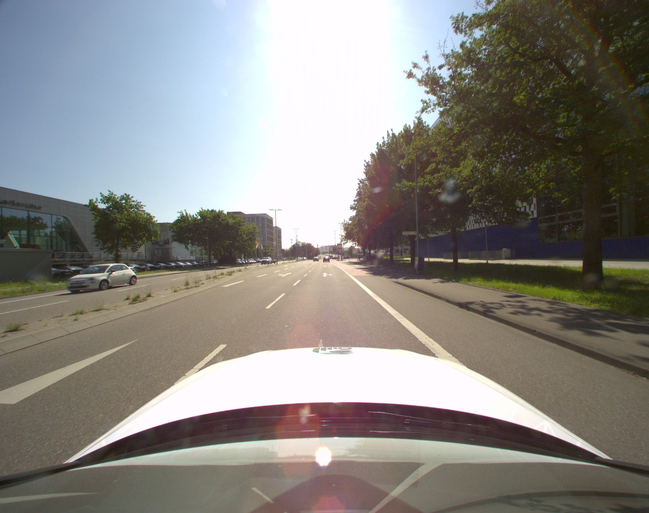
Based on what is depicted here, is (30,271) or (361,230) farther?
(361,230)

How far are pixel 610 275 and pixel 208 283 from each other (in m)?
20.7

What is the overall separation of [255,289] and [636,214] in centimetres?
4550

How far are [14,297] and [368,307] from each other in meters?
18.7

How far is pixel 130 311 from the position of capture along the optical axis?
6648 millimetres

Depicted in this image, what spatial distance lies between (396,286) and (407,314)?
6130mm

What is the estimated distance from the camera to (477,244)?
3929 centimetres

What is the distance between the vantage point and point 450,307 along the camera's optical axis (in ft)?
22.9

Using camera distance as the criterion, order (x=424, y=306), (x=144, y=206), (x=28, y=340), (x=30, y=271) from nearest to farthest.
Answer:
(x=28, y=340) → (x=424, y=306) → (x=30, y=271) → (x=144, y=206)

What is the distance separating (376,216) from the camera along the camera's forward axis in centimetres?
3115

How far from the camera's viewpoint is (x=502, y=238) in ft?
111

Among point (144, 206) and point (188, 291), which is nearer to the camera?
point (188, 291)

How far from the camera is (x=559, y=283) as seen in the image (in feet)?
33.6

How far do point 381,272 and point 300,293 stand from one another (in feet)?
43.1

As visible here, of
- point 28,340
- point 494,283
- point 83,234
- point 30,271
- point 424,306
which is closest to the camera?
point 28,340

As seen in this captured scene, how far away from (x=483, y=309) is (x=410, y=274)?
1201 centimetres

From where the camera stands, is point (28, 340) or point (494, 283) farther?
point (494, 283)

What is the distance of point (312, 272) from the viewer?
24.5 metres

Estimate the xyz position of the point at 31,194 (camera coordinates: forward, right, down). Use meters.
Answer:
(33.71, -41.33, -8.28)

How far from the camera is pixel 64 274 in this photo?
23131 millimetres

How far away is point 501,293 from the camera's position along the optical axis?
317 inches

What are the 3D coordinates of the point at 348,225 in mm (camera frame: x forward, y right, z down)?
(69346, 5538, -8430)

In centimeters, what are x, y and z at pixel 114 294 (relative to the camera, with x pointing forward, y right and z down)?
(1145, -1012, 184)
